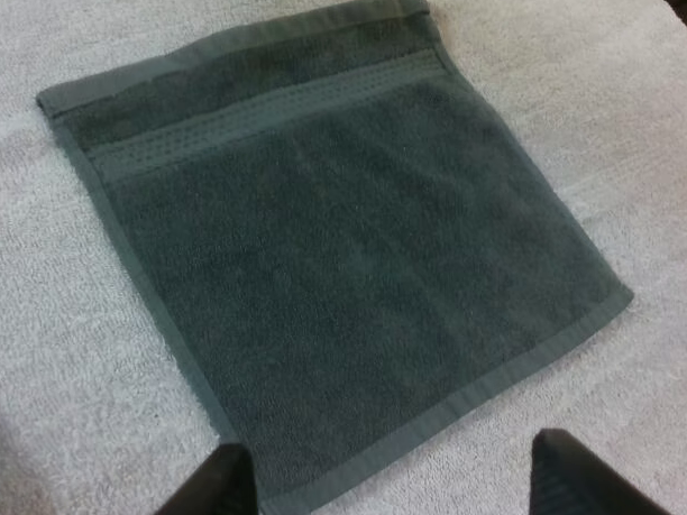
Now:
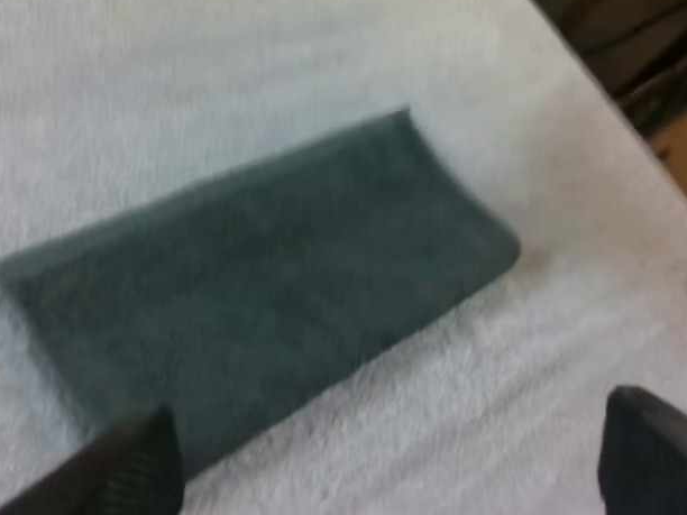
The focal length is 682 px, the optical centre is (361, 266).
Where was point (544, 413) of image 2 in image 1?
[612, 338]
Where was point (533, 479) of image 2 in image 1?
[596, 397]
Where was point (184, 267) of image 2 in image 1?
[273, 200]
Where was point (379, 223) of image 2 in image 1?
[454, 158]
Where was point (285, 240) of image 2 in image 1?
[364, 175]
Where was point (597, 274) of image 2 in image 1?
[676, 205]
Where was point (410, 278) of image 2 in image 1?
[482, 210]
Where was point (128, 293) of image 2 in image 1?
[226, 223]
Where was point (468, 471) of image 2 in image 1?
[532, 387]
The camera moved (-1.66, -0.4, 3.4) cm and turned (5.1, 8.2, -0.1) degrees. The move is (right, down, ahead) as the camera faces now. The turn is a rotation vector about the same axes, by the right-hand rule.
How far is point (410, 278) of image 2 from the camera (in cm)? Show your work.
In image 1: (482, 210)
Lens distortion: small
Without the rotation = (482, 210) rotated by (-5.1, -8.2, 0.1) degrees = (383, 271)
Parallax in x = 383 - 410 = -27 px
Pixels from centre = 383 - 361 = 22 px
Depth = (focal length · move right - pixels from centre · move ahead) / parallax = (682 · (-1.66) - 22 · 3.4) / (-27) = (-1132.12 - 74.8) / (-27) = -1206.92 / (-27) = 44.7 cm
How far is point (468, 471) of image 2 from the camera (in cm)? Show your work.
In image 1: (532, 387)
Lens distortion: small
Without the rotation = (532, 387) rotated by (-5.1, -8.2, 0.1) degrees = (433, 447)
Parallax in x = 433 - 468 = -35 px
Pixels from centre = 433 - 361 = 72 px
Depth = (focal length · move right - pixels from centre · move ahead) / parallax = (682 · (-1.66) - 72 · 3.4) / (-35) = (-1132.12 - 244.8) / (-35) = -1376.92 / (-35) = 39.3 cm
